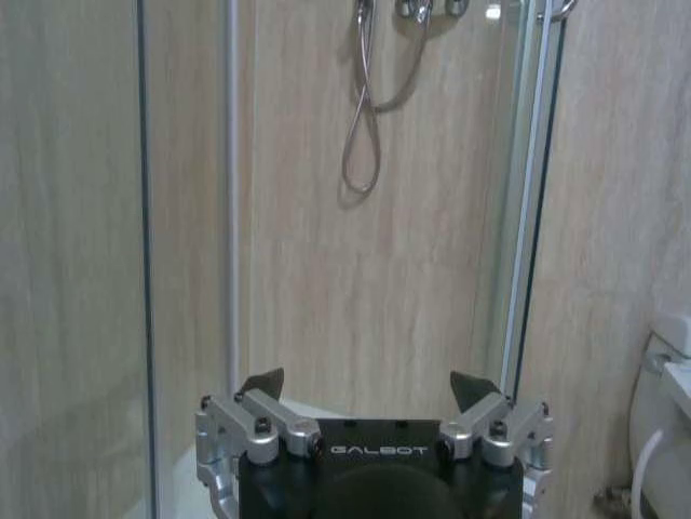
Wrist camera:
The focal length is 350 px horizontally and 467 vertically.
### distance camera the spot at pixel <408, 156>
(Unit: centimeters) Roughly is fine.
109 centimeters.

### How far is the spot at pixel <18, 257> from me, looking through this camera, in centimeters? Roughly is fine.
57 centimeters.

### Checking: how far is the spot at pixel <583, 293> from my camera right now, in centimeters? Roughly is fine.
101 centimeters.

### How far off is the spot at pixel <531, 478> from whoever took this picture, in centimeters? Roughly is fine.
15 centimeters.

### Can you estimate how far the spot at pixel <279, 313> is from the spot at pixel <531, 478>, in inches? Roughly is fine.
45 inches.

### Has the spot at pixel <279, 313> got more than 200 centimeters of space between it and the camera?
No.

